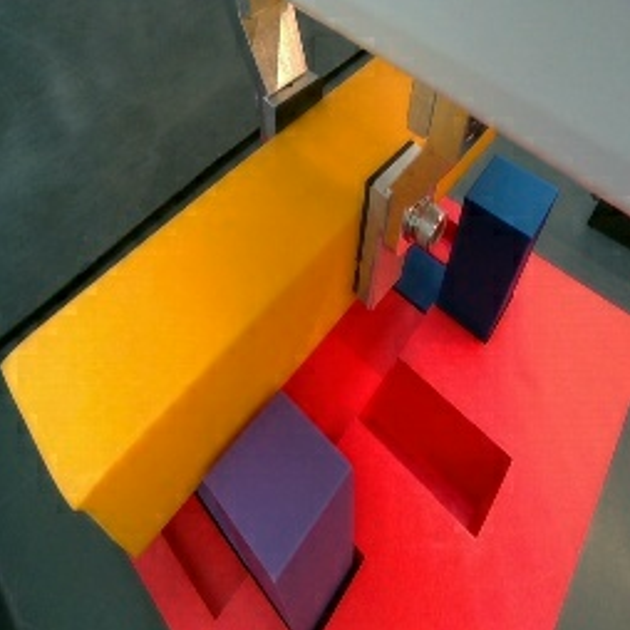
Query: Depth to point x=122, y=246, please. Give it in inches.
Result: approx. 12.3 in
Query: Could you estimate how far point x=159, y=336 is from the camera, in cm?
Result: approx. 9.3 cm
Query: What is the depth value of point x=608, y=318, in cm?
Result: approx. 20.7 cm
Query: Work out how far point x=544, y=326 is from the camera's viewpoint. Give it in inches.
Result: approx. 8.1 in
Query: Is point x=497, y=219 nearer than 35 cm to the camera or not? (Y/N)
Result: Y
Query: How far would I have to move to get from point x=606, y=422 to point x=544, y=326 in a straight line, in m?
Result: approx. 0.044 m
